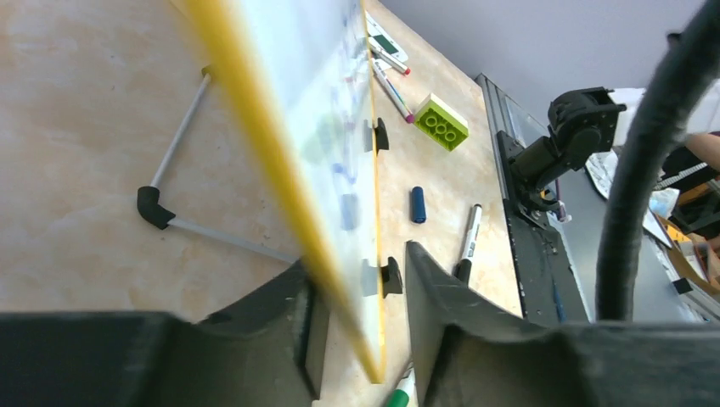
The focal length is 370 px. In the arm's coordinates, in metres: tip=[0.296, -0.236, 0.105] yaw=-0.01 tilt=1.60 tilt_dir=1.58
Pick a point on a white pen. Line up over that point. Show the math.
White pen: pixel (379, 50)
Spot straight below the gripper: (279, 331)
Gap right in the picture ~ 0.069 m
Gap up in the picture ~ 0.406 m
Picture right, in the arm's axes = (cos(yaw), sin(yaw)) = (cos(-0.01), sin(-0.01)) = (1.000, -0.010)
Picture up, in the arm's axes = (-sin(yaw), cos(yaw)) = (0.010, 1.000)
Move = gap right * picture right + gap up * picture up = 0.069 * (1.000, -0.010) + 0.406 * (0.010, 1.000) = (0.073, 0.405) m
New position = tip + move = (0.296, -0.236) + (0.073, 0.405) = (0.369, 0.169) m
Length of the move = sqrt(0.073**2 + 0.405**2) = 0.412 m
Lined up already (within 0.02 m)? 0.412 >= 0.02, so no
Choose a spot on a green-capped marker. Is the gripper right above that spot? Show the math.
Green-capped marker: pixel (406, 381)
Spot straight below the gripper: (279, 331)
Gap right in the picture ~ 0.086 m
Gap up in the picture ~ -0.014 m
Picture right, in the arm's axes = (cos(yaw), sin(yaw)) = (cos(-0.01), sin(-0.01)) = (1.000, -0.010)
Picture up, in the arm's axes = (-sin(yaw), cos(yaw)) = (0.010, 1.000)
Move = gap right * picture right + gap up * picture up = 0.086 * (1.000, -0.010) + (-0.014) * (0.010, 1.000) = (0.086, -0.015) m
New position = tip + move = (0.296, -0.236) + (0.086, -0.015) = (0.382, -0.251) m
Length of the move = sqrt(0.086**2 + (-0.015)**2) = 0.087 m
Lined up (within 0.02 m)? 0.087 >= 0.02, so no
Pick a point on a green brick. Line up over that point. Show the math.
Green brick: pixel (441, 123)
Spot straight below the gripper: (279, 331)
Gap right in the picture ~ 0.154 m
Gap up in the picture ~ 0.295 m
Picture right, in the arm's axes = (cos(yaw), sin(yaw)) = (cos(-0.01), sin(-0.01)) = (1.000, -0.010)
Picture up, in the arm's axes = (-sin(yaw), cos(yaw)) = (0.010, 1.000)
Move = gap right * picture right + gap up * picture up = 0.154 * (1.000, -0.010) + 0.295 * (0.010, 1.000) = (0.157, 0.293) m
New position = tip + move = (0.296, -0.236) + (0.157, 0.293) = (0.453, 0.057) m
Length of the move = sqrt(0.157**2 + 0.293**2) = 0.332 m
Lined up already (within 0.02 m)? 0.332 >= 0.02, so no
